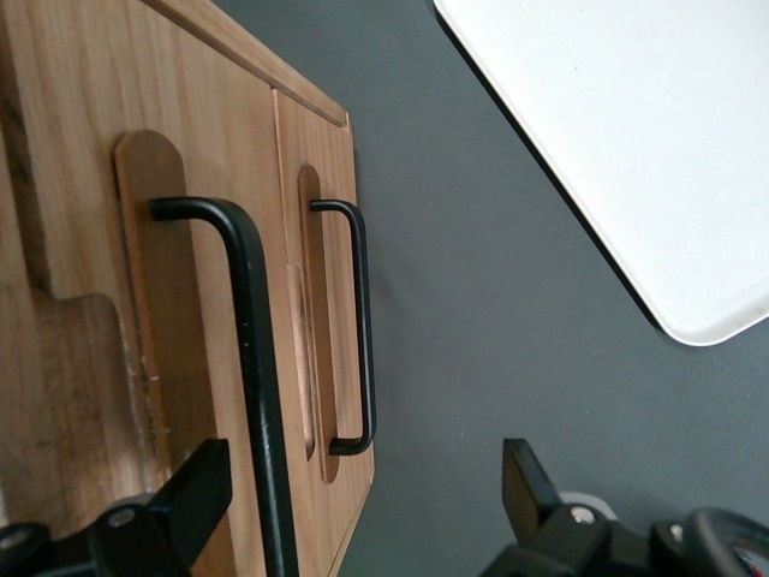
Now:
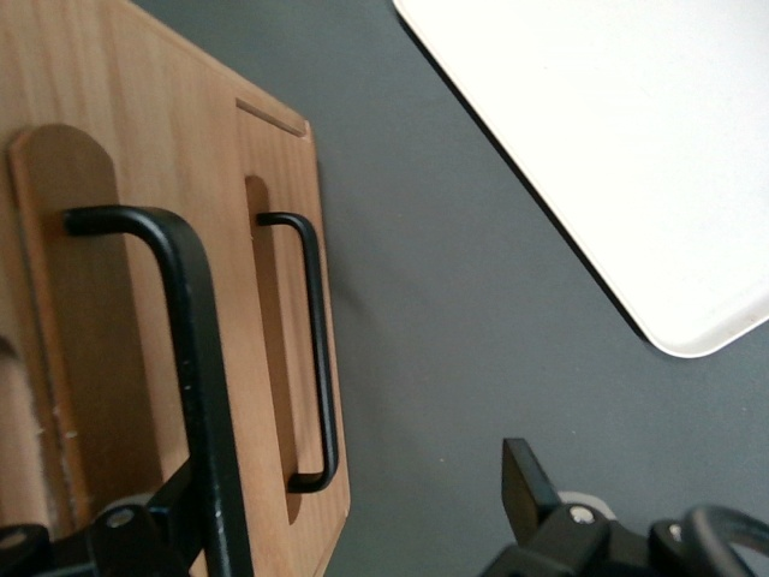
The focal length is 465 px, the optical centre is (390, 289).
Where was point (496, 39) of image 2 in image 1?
[530, 39]
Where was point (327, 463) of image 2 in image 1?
[367, 428]
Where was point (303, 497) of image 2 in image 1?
[340, 459]
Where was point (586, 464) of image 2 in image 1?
[598, 443]
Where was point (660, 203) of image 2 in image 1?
[678, 200]
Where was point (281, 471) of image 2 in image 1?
[322, 434]
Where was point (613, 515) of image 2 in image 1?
[620, 490]
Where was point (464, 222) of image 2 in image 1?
[492, 213]
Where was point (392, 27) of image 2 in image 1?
[431, 24]
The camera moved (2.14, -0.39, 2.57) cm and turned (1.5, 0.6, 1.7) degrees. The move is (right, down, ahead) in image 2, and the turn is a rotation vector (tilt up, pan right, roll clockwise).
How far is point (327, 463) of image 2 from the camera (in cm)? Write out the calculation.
In image 1: (367, 428)
Lens distortion: small
Corrected for the turn = (367, 428) rotated by (-1.5, -0.6, -1.7) degrees = (366, 442)
Disparity in x = 366 - 327 = 39 px
Pixels from centre = 366 - 390 = -24 px
Depth = (focal length × move right - pixels from centre × move ahead) / disparity = (465 × 2.14 - (-24) × 2.57) / 39 = (995.1 - (-61.68)) / 39 = 1056.78 / 39 = 27.1 cm
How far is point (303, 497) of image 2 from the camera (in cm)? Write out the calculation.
In image 1: (340, 459)
Lens distortion: small
Corrected for the turn = (340, 459) rotated by (-1.5, -0.6, -1.7) degrees = (340, 475)
Disparity in x = 340 - 303 = 37 px
Pixels from centre = 340 - 390 = -50 px
Depth = (focal length × move right - pixels from centre × move ahead) / disparity = (465 × 2.14 - (-50) × 2.57) / 37 = (995.1 - (-128.5)) / 37 = 1123.6 / 37 = 30.4 cm
